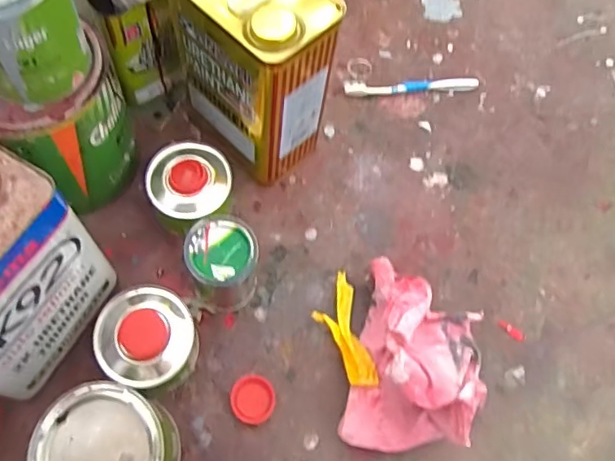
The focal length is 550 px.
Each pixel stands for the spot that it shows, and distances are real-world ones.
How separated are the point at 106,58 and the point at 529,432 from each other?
1.932 feet

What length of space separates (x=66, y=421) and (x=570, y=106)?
0.74m

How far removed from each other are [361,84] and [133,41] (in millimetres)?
324

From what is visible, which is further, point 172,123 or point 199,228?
point 172,123

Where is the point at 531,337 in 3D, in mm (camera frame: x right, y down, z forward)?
(248, 117, 658)

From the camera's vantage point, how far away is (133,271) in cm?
65.1

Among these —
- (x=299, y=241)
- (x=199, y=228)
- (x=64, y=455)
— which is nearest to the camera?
(x=64, y=455)

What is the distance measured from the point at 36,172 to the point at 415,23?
2.055 ft

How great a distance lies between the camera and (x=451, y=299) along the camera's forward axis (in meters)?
0.68

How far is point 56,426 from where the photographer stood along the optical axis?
18.19 inches

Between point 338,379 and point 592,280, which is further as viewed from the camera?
point 592,280

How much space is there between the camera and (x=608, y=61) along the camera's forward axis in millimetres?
829

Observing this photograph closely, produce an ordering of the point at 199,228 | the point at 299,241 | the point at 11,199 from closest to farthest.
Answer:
1. the point at 11,199
2. the point at 199,228
3. the point at 299,241

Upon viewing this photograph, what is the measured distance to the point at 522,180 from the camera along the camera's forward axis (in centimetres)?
73.5

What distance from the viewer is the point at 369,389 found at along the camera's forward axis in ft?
1.97

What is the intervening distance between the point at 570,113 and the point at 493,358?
371 millimetres

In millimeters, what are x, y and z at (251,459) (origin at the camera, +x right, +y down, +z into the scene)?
(-59, 235, 586)

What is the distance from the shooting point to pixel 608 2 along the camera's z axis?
0.88m

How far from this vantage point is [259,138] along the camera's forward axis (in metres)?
0.61

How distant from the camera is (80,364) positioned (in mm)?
622

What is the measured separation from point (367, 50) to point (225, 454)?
57.3cm

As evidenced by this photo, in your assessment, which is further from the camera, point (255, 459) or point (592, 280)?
point (592, 280)

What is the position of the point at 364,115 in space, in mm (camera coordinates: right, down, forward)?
(77, -162, 762)
